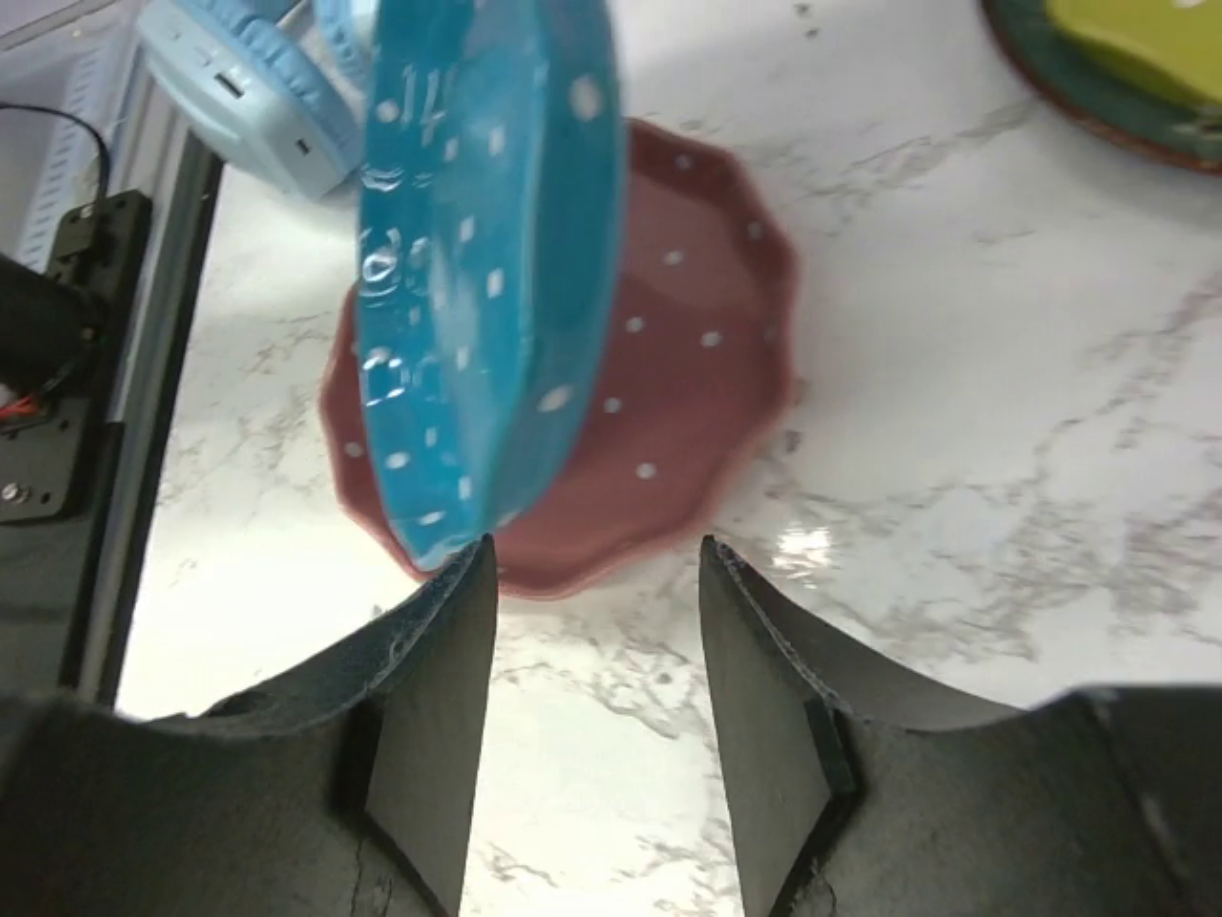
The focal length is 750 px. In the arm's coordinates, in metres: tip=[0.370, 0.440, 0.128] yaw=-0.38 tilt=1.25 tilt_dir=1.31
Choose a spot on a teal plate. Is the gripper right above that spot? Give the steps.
Teal plate: pixel (1127, 115)
Going straight down, the gripper lands at: (705, 635)
Offset right in the picture ~ 0.145 m
Offset up in the picture ~ 0.145 m
Picture right, in the arm's axes = (cos(yaw), sin(yaw)) = (cos(-0.38), sin(-0.38)) = (0.929, -0.371)
Picture up, in the arm's axes = (-sin(yaw), cos(yaw)) = (0.371, 0.929)
Move = offset right * picture right + offset up * picture up = 0.145 * (0.929, -0.371) + 0.145 * (0.371, 0.929) = (0.189, 0.081) m
New position = tip + move = (0.370, 0.440) + (0.189, 0.081) = (0.559, 0.521) m
Length of the move = sqrt(0.189**2 + 0.081**2) = 0.206 m
Lined up (within 0.02 m)? 0.206 >= 0.02, so no
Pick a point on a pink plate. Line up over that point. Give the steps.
Pink plate: pixel (694, 390)
Going straight down, the gripper lands at: (705, 635)
Offset right in the picture ~ 0.002 m
Offset up in the picture ~ 0.084 m
Picture right, in the arm's axes = (cos(yaw), sin(yaw)) = (cos(-0.38), sin(-0.38)) = (0.929, -0.371)
Picture up, in the arm's axes = (-sin(yaw), cos(yaw)) = (0.371, 0.929)
Move = offset right * picture right + offset up * picture up = 0.002 * (0.929, -0.371) + 0.084 * (0.371, 0.929) = (0.033, 0.077) m
New position = tip + move = (0.370, 0.440) + (0.033, 0.077) = (0.403, 0.517) m
Length of the move = sqrt(0.033**2 + 0.077**2) = 0.084 m
Lined up to begin with (within 0.02 m)? 0.084 >= 0.02, so no
